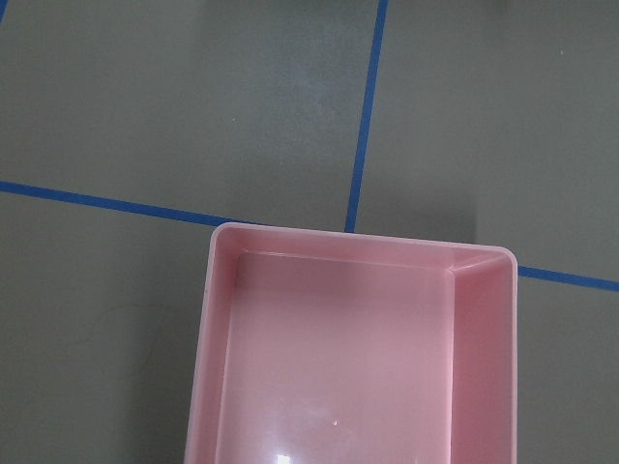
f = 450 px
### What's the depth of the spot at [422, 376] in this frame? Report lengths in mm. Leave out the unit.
439

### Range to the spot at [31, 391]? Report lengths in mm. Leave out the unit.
415

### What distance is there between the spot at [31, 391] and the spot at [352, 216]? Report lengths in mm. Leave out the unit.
349

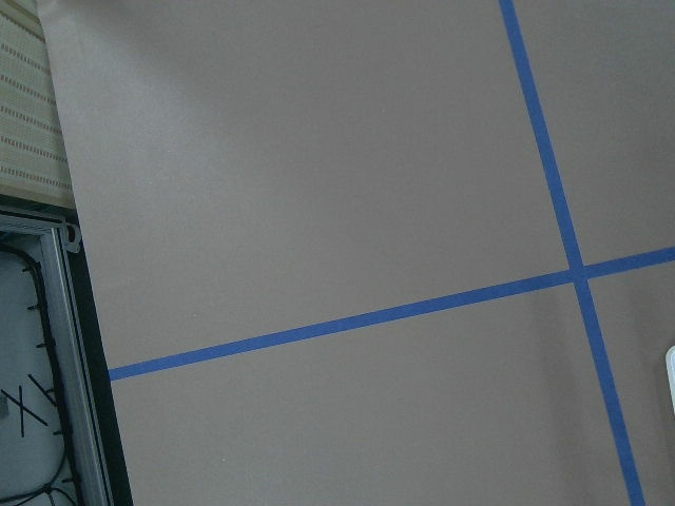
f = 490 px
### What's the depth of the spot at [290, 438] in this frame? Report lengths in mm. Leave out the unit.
398

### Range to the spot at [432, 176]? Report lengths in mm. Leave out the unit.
389

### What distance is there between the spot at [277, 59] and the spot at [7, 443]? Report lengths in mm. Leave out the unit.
1320

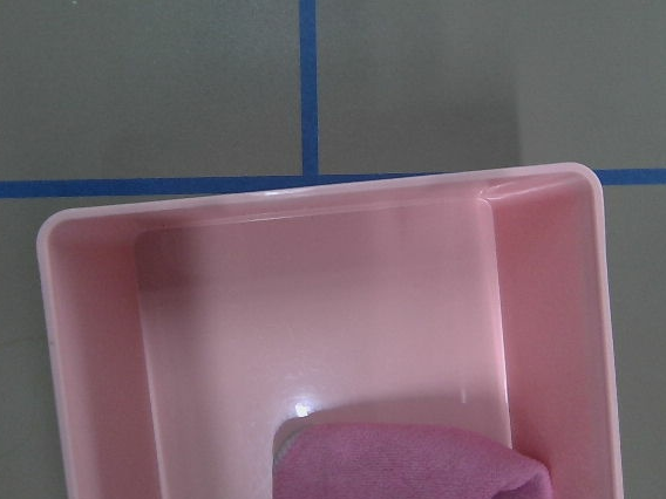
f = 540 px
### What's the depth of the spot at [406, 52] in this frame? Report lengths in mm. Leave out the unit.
334

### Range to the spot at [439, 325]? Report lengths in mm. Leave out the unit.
345

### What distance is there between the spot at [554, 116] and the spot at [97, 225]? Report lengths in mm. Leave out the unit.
276

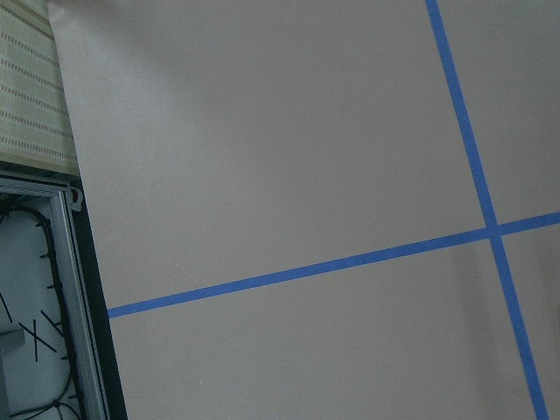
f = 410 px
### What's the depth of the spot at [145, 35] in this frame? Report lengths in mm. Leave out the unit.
443

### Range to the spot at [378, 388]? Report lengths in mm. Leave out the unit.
380

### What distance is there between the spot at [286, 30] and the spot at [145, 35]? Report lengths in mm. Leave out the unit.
156

